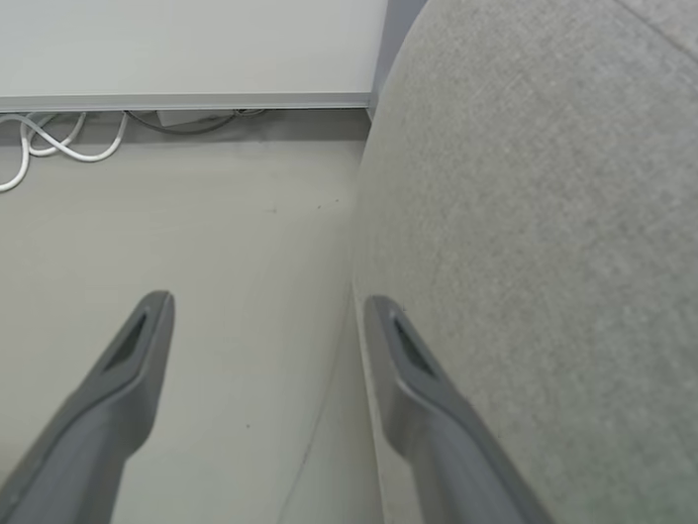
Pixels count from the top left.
How much further away from here is the spot at (203, 259) than the spot at (401, 268)? Answer in a sentence. Along the optical axis, the spot at (203, 259) is offset behind the spot at (401, 268) by 27.2 centimetres.
How far is the spot at (513, 179) from me, looking through this camera? Answer in a sentence. The distance between the camera and the spot at (513, 179) comes out to 15.8 centimetres.
How far from the camera would you say the spot at (484, 144) is? Answer in a sentence. Looking through the camera, the spot at (484, 144) is about 17.7 centimetres away.
What is the depth value of the spot at (74, 287)? Answer in a sentence. Measured from the camera, the spot at (74, 287) is 45.6 centimetres away.
Hey, which is nearer the camera, the spot at (223, 304) or the spot at (466, 462)? Answer in a sentence. Of the spot at (223, 304) and the spot at (466, 462), the lower depth value goes to the spot at (466, 462).
How long would a straight line from the spot at (466, 462) to the spot at (401, 268) be? Answer in a sentence. The distance of the spot at (466, 462) from the spot at (401, 268) is about 16.8 centimetres.
